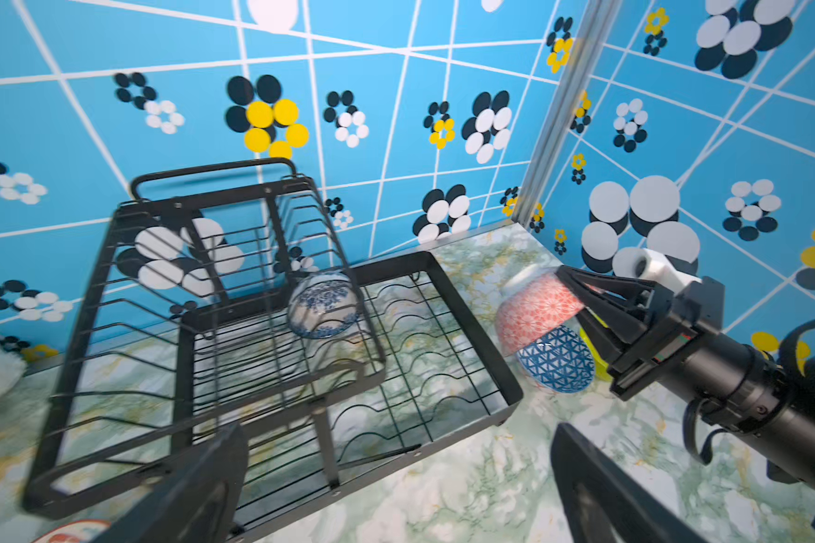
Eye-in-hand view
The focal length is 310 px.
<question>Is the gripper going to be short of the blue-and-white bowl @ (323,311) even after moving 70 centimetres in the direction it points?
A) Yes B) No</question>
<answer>B) No</answer>
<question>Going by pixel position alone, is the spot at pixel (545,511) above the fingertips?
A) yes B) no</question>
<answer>B) no</answer>
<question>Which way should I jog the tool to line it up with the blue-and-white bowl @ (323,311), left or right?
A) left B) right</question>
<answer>A) left</answer>
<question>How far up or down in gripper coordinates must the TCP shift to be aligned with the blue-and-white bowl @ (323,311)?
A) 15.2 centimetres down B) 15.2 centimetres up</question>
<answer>A) 15.2 centimetres down</answer>
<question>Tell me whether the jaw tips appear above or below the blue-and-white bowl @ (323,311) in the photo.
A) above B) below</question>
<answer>B) below</answer>
